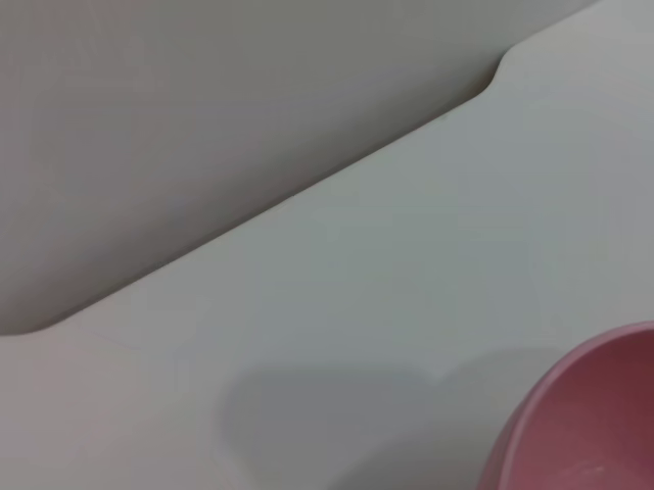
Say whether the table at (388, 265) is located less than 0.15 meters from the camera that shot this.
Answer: no
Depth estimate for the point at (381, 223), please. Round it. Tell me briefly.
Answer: From the lens, the point at (381, 223) is about 0.37 meters away.
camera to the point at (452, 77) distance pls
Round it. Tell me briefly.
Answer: Relative to the camera, the point at (452, 77) sits at a depth of 0.42 meters.
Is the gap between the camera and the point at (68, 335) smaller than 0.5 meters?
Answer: yes
